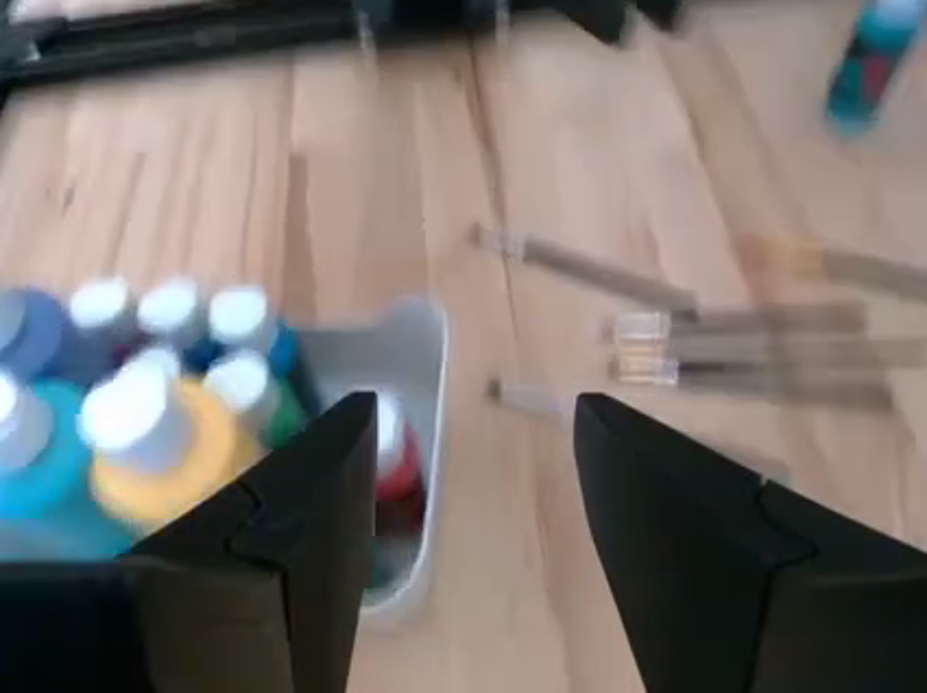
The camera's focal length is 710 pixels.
The left-right offset of the white bin at (406, 356) with respect to the end effector is 1.6 centimeters left.
The approach-axis offset between the TCP and the white bin at (406, 356) is 23.3 centimeters.
